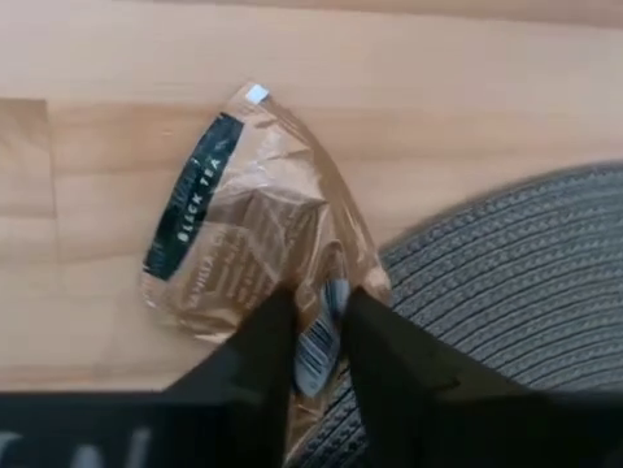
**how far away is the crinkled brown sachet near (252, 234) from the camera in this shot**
9.2 centimetres

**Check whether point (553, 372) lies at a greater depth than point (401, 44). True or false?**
True

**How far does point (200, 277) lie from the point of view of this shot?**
9.2 centimetres

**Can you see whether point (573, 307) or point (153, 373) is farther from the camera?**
Point (573, 307)

